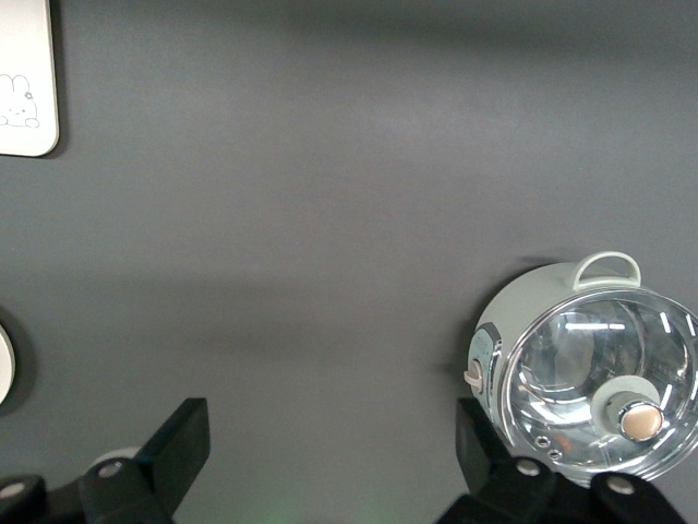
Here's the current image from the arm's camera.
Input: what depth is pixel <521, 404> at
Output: 20.5 in.
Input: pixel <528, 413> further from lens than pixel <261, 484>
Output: No.
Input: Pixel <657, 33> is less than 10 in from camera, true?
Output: No.
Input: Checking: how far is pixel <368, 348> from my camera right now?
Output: 23.4 in.
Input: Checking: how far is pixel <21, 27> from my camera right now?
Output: 20.1 in.
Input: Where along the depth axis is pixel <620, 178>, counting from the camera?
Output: 21.3 in.
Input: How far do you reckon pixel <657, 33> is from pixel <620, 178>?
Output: 6.8 in.
